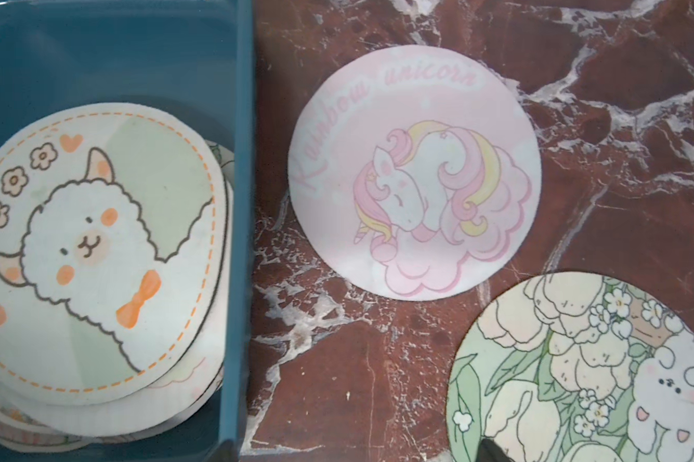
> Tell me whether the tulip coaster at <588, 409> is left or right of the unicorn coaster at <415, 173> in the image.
Right.
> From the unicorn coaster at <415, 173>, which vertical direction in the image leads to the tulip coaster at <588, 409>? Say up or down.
Down.
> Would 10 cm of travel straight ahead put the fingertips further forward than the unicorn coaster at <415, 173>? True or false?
False.
